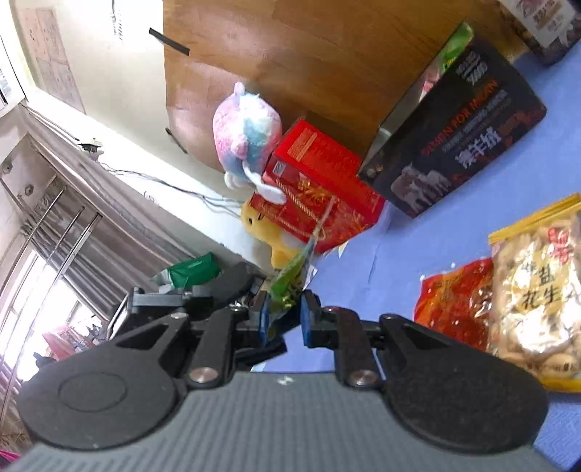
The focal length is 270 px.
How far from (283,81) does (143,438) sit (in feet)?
1.62

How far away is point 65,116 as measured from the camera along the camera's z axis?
2.675 ft

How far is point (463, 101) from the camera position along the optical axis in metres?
0.16

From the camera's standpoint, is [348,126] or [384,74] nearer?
[384,74]

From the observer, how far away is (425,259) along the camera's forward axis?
0.21 m

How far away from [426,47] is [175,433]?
41.6cm

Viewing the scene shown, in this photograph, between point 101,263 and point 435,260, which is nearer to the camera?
point 435,260

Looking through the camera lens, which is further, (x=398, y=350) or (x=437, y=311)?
(x=437, y=311)

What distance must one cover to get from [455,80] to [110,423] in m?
0.26

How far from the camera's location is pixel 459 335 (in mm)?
124

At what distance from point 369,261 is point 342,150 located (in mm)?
212

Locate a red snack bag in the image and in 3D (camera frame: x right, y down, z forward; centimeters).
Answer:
(454, 301), at (11.1, 4.5, 14.6)

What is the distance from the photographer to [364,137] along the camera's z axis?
0.45 m

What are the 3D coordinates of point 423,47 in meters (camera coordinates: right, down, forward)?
(0.187, -0.246, 0.261)

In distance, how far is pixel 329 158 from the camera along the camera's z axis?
428 millimetres

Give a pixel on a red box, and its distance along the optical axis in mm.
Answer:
[320, 185], 411 mm

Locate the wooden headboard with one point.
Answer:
(327, 55)

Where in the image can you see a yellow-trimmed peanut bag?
(534, 298)

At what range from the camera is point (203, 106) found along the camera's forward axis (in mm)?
560

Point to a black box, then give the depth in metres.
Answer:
[461,142], 0.189 metres

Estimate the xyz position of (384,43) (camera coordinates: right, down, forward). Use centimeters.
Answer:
(14.0, -26.0, 28.5)

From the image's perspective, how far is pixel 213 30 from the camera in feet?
1.21
